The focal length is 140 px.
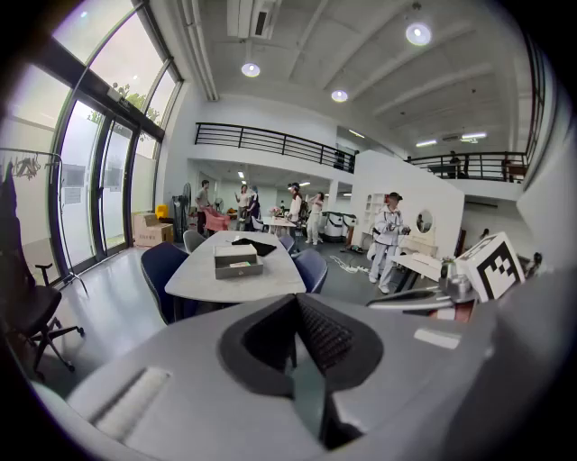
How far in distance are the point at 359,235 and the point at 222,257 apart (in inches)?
168.97

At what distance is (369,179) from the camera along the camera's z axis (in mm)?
4037

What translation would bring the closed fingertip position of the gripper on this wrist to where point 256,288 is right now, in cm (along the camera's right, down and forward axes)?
(-15.4, 19.8, 43.7)

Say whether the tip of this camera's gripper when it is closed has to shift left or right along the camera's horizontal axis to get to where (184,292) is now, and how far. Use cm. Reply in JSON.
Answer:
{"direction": "left", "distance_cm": 42.8}

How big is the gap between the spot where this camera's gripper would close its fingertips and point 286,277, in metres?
0.588

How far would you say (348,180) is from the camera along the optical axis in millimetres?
4899

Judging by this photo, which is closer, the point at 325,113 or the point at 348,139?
the point at 325,113

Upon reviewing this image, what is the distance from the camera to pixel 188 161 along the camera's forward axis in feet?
10.856

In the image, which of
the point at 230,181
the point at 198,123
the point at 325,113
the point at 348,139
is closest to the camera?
the point at 198,123

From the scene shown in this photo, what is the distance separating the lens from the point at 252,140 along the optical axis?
150.21 inches

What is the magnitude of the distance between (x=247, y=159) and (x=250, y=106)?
1.954 metres

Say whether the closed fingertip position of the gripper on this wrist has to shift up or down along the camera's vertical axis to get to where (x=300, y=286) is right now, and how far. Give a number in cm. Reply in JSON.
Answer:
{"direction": "down", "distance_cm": 20.9}

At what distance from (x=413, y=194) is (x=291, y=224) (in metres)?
3.221

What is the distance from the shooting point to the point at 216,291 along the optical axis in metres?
0.486

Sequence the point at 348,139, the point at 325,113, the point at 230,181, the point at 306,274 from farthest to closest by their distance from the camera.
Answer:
the point at 230,181 > the point at 348,139 > the point at 325,113 > the point at 306,274

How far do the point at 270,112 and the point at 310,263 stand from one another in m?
5.138

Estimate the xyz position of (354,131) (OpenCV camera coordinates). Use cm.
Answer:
(237.9, -368.7, 409.8)

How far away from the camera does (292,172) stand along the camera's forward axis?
4.466 m

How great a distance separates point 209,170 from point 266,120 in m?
2.772

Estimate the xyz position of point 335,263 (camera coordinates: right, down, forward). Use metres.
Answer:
(0.955, 0.703, 2.740)

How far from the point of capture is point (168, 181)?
258.3 cm

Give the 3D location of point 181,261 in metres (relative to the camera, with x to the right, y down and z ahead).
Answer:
(-0.682, 0.198, 0.708)

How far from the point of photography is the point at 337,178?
478.2 cm

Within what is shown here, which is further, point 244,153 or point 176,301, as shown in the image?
point 244,153

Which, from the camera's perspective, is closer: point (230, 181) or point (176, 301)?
point (176, 301)

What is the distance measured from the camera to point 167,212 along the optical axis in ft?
8.436

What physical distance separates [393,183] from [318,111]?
3484mm
